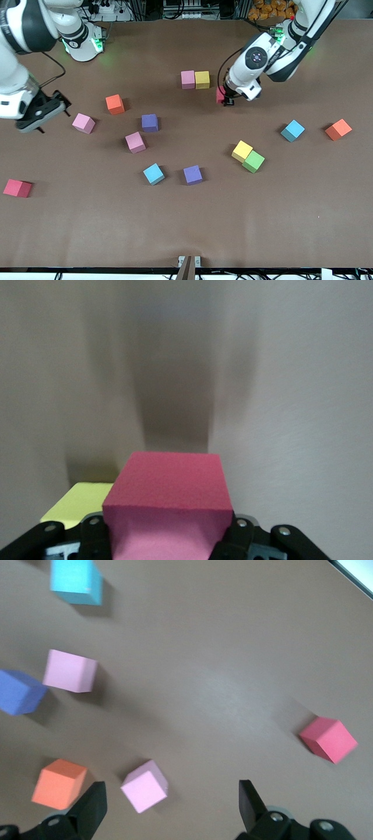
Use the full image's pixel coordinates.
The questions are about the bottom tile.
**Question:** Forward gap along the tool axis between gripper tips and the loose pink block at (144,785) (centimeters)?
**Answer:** 22.6 centimeters.

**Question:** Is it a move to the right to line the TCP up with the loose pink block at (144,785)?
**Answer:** No.

